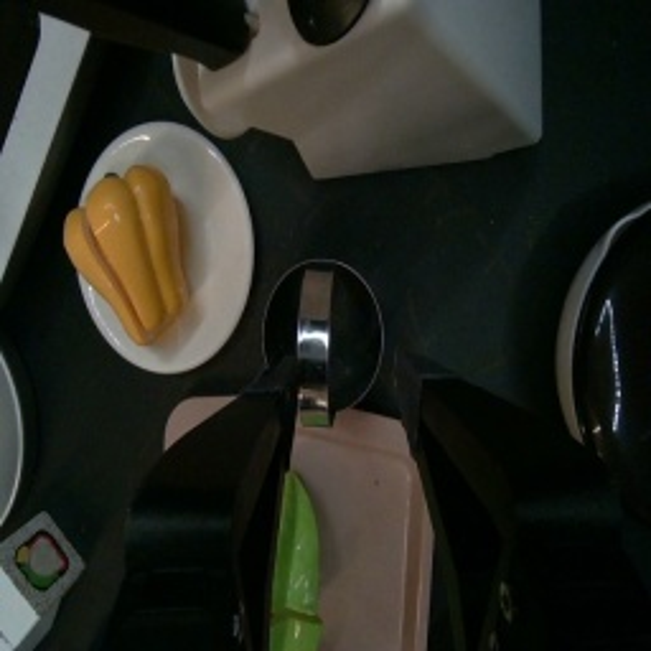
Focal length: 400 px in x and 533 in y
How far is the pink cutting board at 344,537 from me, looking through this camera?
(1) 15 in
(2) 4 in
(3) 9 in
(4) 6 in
(3)
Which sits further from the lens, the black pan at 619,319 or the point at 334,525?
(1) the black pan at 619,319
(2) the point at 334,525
(2)
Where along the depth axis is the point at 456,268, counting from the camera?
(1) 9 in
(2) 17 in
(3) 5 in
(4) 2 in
(1)
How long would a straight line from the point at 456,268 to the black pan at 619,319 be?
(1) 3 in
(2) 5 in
(1)
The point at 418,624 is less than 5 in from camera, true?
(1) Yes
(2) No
(2)
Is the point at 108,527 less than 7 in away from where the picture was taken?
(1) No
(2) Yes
(1)
